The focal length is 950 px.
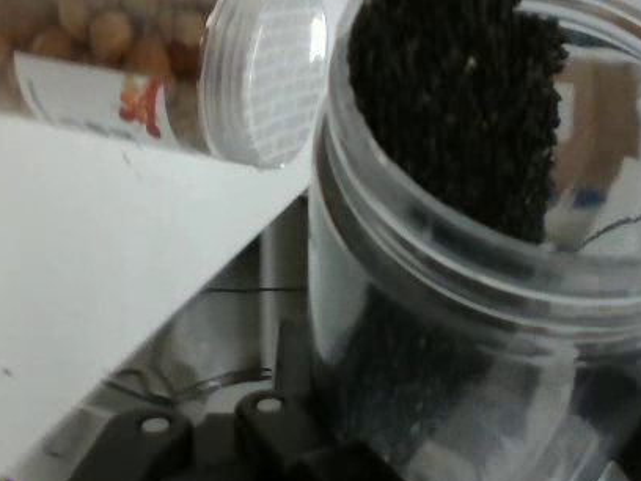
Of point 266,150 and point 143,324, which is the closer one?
point 266,150

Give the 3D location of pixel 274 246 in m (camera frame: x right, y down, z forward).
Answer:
(-0.069, 0.008, 1.411)

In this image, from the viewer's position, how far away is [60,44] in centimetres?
31.6

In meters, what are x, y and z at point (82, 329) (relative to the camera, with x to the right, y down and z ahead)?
(-0.112, 0.042, 0.445)

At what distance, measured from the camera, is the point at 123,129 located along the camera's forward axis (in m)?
0.33

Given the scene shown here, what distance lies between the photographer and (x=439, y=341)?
14.0 centimetres

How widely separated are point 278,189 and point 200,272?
0.349 feet

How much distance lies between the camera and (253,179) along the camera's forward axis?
1.929 feet

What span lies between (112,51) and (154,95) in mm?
21

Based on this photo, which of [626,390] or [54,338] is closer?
[626,390]

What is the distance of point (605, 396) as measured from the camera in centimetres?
14.6

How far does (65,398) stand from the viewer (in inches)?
17.43

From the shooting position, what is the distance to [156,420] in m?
0.14

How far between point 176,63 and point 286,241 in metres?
1.10

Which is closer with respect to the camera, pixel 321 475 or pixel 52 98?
pixel 321 475

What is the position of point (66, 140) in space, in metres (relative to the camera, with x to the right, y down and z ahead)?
(-0.110, -0.043, 0.410)

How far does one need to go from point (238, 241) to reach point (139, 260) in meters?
0.11

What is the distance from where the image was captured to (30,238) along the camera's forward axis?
1.312ft

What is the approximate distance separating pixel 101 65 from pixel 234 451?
0.20 metres

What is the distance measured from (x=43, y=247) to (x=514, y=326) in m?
0.31

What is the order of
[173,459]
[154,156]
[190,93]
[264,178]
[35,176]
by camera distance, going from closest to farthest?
1. [173,459]
2. [190,93]
3. [35,176]
4. [154,156]
5. [264,178]

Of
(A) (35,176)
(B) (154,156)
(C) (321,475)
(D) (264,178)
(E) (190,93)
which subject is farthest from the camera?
(D) (264,178)

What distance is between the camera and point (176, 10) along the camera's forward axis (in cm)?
30.2
